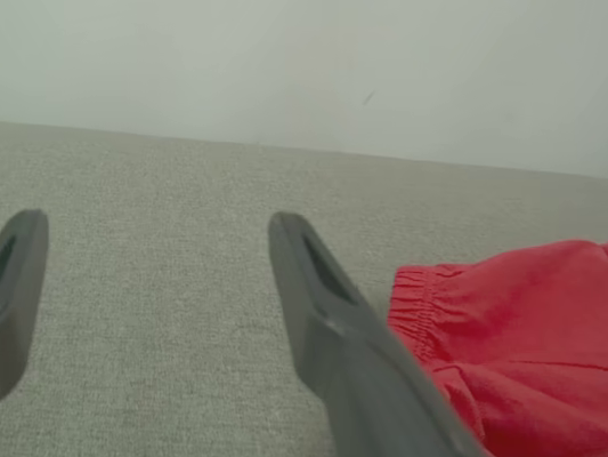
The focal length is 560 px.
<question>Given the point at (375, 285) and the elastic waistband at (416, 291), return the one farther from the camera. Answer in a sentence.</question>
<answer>The point at (375, 285) is the farther one.</answer>
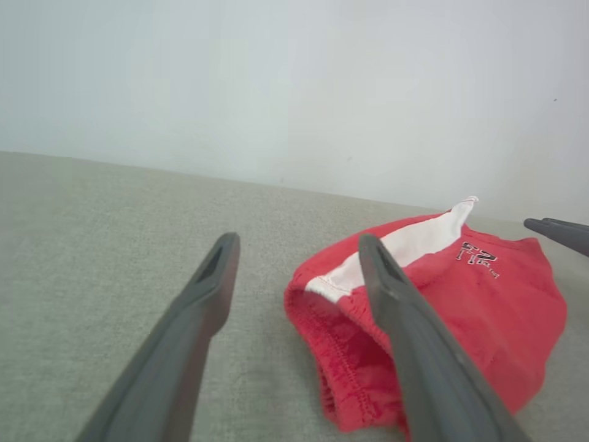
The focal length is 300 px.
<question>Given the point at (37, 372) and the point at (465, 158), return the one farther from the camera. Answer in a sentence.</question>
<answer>The point at (465, 158) is the farther one.</answer>
